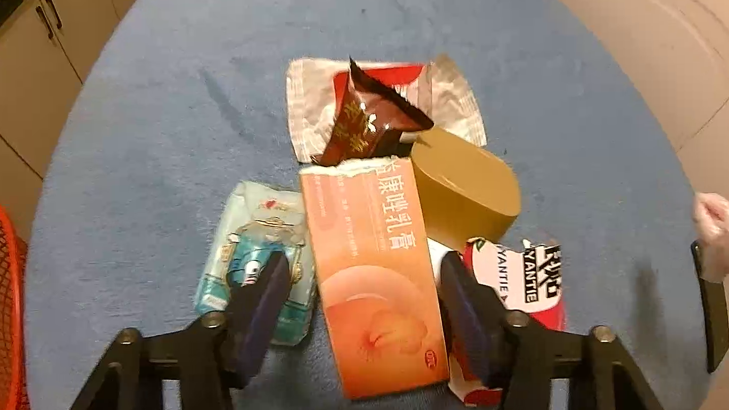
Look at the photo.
Operator: Starting above the red-and-white pack at (525, 280), does the gripper need to move right in the image to reach the silver wrapper at (306, 103)?
Robot: No
Operator: If the silver wrapper at (306, 103) were exchanged with the red-and-white pack at (525, 280), would the silver wrapper at (306, 103) have to travel rightward in the camera's view?
Robot: Yes
